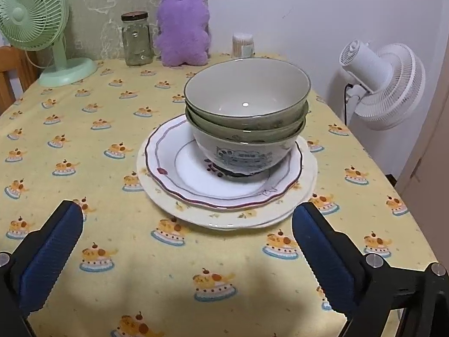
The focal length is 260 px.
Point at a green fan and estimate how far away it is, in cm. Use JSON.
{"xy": [30, 9], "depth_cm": 46.3}
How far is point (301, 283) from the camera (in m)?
0.198
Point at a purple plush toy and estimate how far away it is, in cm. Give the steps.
Pixel: (182, 40)
Edges: (158, 26), (207, 25)
Size in pixels = √((207 - 158)² + (26 - 25)²) = 49 px
True size ≈ 12.7 cm
Distance from the camera = focal length × true size / size in pixels = 260 × 12.7 / 49 = 67.4 cm
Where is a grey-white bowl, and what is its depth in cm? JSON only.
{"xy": [256, 92], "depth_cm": 29.2}
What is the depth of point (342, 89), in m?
0.833
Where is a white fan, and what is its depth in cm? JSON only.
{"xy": [389, 79], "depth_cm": 58.2}
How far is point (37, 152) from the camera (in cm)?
38.4
